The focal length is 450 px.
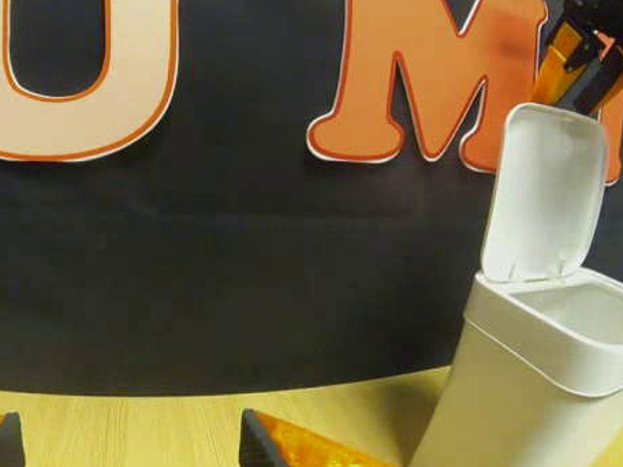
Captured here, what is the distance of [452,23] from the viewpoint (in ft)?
1.518

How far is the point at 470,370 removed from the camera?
0.428m

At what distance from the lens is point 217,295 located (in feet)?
1.730

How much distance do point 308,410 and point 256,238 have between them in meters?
0.331

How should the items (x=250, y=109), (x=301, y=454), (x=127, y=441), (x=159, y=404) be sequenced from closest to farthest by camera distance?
(x=301, y=454)
(x=250, y=109)
(x=127, y=441)
(x=159, y=404)

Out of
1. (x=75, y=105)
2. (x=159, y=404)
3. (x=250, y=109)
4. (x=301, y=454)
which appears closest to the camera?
(x=301, y=454)

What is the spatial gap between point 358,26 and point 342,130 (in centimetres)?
13.2

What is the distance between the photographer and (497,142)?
1.826 feet

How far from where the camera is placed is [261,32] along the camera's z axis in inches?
15.85

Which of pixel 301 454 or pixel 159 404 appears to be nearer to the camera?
pixel 301 454

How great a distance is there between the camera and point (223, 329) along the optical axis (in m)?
0.555

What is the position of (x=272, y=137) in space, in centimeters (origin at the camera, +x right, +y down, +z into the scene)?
(-3.7, -11.5, 45.6)

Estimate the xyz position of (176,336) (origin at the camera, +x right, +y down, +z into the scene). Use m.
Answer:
(-0.170, 0.155, 0.540)

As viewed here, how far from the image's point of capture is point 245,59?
1.345 feet

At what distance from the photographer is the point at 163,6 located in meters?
0.354

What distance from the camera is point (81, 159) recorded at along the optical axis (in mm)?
393

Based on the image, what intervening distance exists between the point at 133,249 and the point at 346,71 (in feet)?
1.078

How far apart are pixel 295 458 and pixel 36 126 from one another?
41.6cm

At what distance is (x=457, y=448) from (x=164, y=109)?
51.7 centimetres

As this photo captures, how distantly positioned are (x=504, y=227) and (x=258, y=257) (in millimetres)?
288

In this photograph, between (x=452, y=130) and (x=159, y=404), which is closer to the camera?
(x=452, y=130)

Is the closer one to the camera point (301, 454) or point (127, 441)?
point (301, 454)

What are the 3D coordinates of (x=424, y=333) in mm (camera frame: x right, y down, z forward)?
(192, 174, 679)
